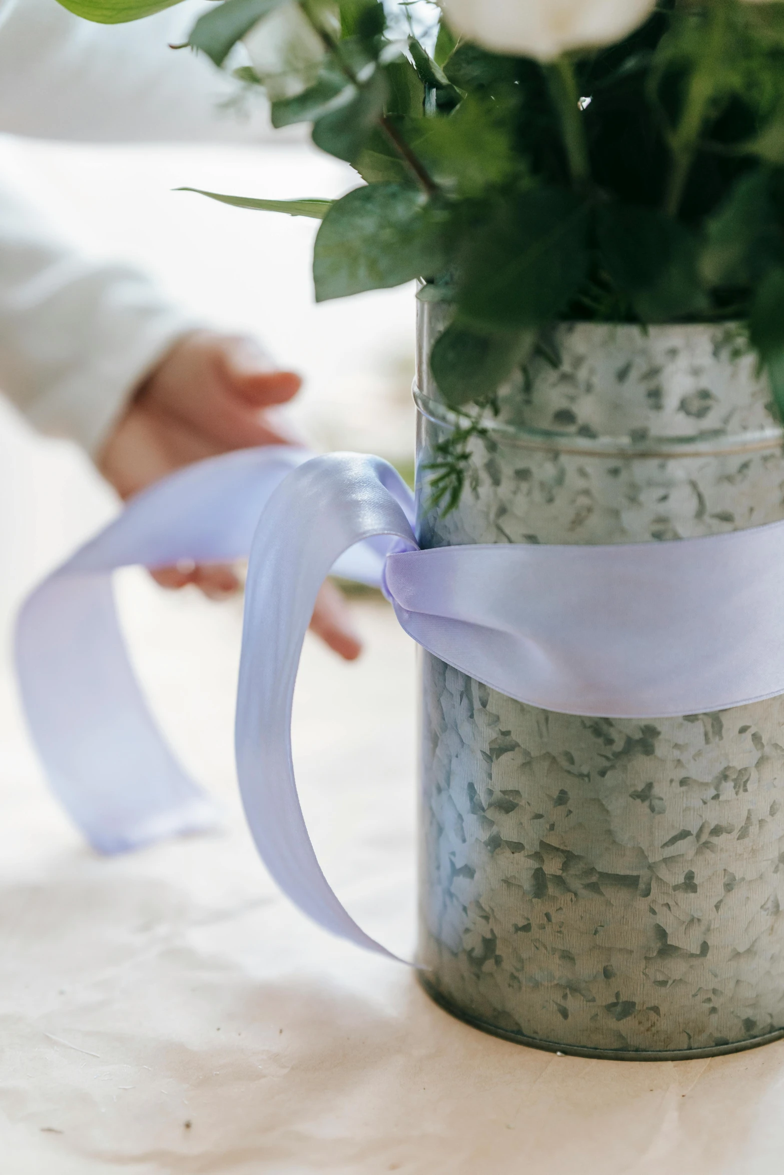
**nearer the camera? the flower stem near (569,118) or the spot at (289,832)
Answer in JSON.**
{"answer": "flower stem near (569,118)"}

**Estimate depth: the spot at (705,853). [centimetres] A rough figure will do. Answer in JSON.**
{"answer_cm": 56}

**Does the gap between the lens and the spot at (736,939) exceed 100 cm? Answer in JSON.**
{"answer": false}

